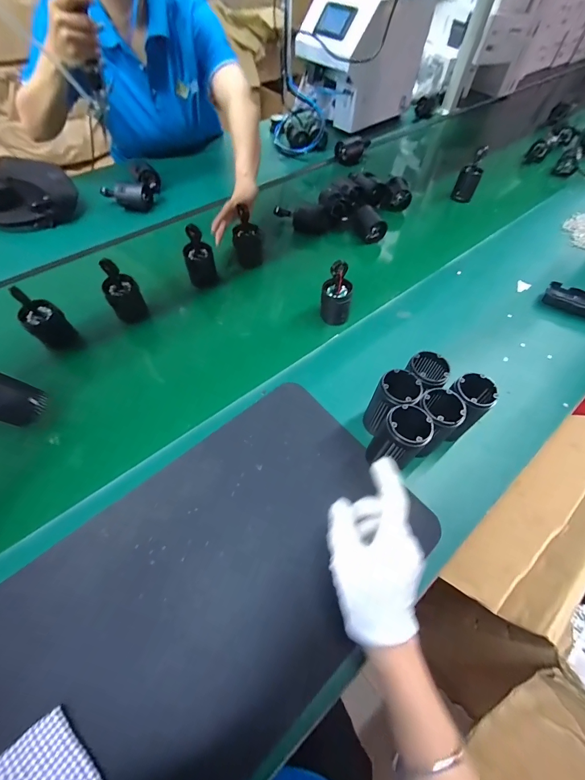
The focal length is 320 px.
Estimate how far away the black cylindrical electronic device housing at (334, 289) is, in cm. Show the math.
Edges: (339, 260), (334, 326)
True size ~ 11.7 cm
Apparent size = sqrt((339 - 334)**2 + (326 - 260)**2) = 66 px
Depth = focal length * true size / apparent size = 320 * 11.7 / 66 = 56.7 cm
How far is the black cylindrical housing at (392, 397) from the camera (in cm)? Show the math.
Edges: (363, 425), (419, 381)
True size ~ 9.8 cm
Apparent size = sqrt((419 - 363)**2 + (425 - 381)**2) = 71 px
Depth = focal length * true size / apparent size = 320 * 9.8 / 71 = 44.2 cm
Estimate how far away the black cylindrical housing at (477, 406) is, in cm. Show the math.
Edges: (447, 440), (498, 392)
True size ~ 9.8 cm
Apparent size = sqrt((498 - 447)**2 + (440 - 392)**2) = 70 px
Depth = focal length * true size / apparent size = 320 * 9.8 / 70 = 44.8 cm
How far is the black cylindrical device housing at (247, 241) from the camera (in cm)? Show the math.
Edges: (245, 205), (248, 269)
True size ~ 13.7 cm
Apparent size = sqrt((248 - 245)**2 + (269 - 205)**2) = 64 px
Depth = focal length * true size / apparent size = 320 * 13.7 / 64 = 68.5 cm
